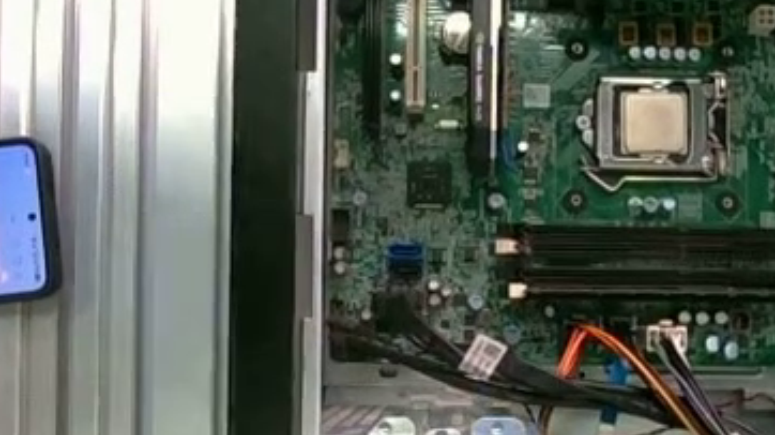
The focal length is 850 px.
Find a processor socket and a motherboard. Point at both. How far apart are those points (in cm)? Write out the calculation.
Processor socket: at (656, 125), depth ≈ 41.0 cm
Motherboard: at (579, 108), depth ≈ 41.4 cm
Difference in the image plane ≈ 3.8 cm
Depth difference = 41.4 − 41.0 = 0.4 cm
Total distance = √(difference in the image plane² + depth difference²) = √(3.8² + 0.4²) = 3.8 cm
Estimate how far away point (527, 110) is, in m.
0.414
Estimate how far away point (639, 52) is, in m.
0.408
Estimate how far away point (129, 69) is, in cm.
42.7
